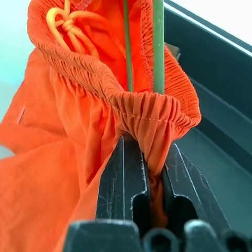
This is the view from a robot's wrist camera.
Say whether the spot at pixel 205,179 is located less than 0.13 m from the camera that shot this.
Yes.

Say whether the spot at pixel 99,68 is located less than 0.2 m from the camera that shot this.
Yes.

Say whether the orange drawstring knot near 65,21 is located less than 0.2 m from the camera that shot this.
Yes.

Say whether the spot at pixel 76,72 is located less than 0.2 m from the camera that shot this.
Yes.

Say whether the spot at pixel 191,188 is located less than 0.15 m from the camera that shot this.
Yes.

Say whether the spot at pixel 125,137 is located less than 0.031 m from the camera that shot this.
No.

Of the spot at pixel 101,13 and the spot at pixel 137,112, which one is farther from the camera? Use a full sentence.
In this photo, of the spot at pixel 137,112 and the spot at pixel 101,13, the more distant one is the spot at pixel 101,13.

